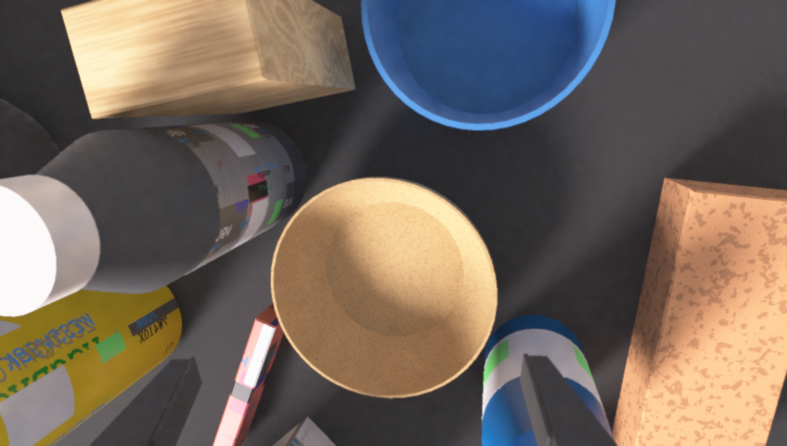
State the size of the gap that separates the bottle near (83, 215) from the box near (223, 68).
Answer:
0.004 m
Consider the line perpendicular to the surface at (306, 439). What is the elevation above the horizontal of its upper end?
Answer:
0 deg
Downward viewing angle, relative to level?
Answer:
74 deg
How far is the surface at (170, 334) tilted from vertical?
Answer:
0 deg
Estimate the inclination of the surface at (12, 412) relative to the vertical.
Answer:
0 deg
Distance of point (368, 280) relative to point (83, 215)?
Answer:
0.131 m
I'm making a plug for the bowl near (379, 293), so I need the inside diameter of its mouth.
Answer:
0.087 m
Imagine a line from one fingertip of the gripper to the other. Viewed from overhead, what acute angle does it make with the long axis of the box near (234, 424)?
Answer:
68 deg
